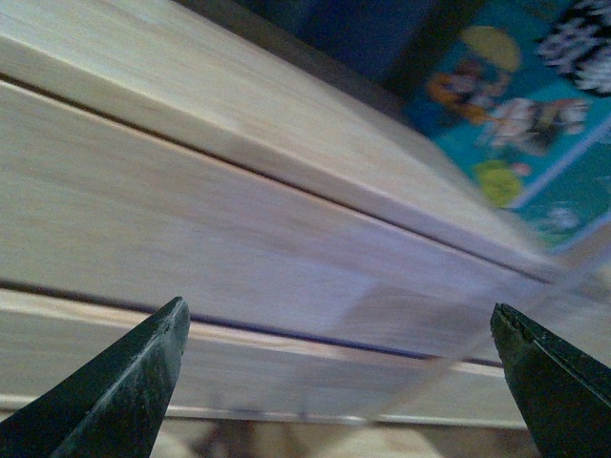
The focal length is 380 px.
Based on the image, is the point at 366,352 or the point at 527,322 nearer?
the point at 527,322

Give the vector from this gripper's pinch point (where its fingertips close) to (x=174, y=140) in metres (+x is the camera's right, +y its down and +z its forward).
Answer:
(-0.075, -0.068, 0.089)

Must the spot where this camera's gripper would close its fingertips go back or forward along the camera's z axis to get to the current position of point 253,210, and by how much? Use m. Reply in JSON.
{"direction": "forward", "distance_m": 0.122}

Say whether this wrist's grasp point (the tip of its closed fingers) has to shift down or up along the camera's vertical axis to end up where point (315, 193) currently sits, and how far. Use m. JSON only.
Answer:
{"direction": "up", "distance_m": 0.046}

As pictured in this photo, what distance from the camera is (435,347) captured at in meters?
0.388

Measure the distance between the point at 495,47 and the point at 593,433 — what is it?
0.393 meters

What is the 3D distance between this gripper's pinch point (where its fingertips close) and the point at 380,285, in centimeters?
20.1

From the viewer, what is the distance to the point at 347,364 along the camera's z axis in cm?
37.8

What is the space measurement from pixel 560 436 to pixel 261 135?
0.585ft

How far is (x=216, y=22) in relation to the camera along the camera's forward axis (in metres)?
0.335

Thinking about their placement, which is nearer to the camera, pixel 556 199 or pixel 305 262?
pixel 305 262

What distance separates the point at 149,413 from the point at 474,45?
0.436 metres

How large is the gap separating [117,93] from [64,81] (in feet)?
0.070

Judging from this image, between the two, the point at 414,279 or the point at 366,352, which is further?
the point at 366,352

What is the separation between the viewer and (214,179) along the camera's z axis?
205 mm

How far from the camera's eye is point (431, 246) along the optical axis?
273 mm

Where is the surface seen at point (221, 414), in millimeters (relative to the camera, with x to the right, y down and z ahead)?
(-90, 195, 410)

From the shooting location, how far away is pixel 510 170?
13.68 inches

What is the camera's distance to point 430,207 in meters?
0.265

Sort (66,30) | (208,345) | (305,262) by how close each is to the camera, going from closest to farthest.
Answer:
(66,30)
(305,262)
(208,345)

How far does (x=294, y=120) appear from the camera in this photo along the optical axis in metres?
0.253

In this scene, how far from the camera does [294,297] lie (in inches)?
11.35

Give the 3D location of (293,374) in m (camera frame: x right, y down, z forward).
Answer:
(-0.011, 0.137, 0.373)

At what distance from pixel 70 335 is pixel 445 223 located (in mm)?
281

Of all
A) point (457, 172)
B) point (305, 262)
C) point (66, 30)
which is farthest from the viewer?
point (457, 172)

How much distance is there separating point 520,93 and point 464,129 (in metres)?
0.059

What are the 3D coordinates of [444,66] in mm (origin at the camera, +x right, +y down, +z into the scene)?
(153, -184, 415)
